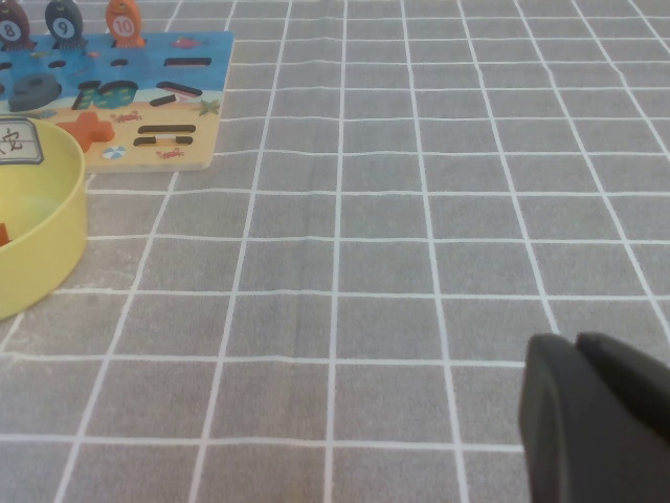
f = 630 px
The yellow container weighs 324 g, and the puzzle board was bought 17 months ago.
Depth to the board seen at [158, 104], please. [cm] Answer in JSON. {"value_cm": 43.8}
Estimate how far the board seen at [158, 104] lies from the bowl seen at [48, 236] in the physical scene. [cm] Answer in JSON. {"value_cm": 17.0}
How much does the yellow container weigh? The yellow container weighs 324 g.
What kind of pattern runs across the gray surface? It has a grid of pale lines that divides it into rectangular tiles.
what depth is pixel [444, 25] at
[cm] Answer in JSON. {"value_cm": 51.8}
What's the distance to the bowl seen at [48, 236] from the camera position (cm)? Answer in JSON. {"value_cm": 29.8}
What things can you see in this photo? I can see a yellow round container, a colorful beach-themed puzzle board with numbered pieces, a gray tiled surface, and a dark blurry object at the lower right.
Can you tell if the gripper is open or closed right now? I can't tell for sure, because only a dark, blurry shape that may be part of the gripper shows at the lower right.
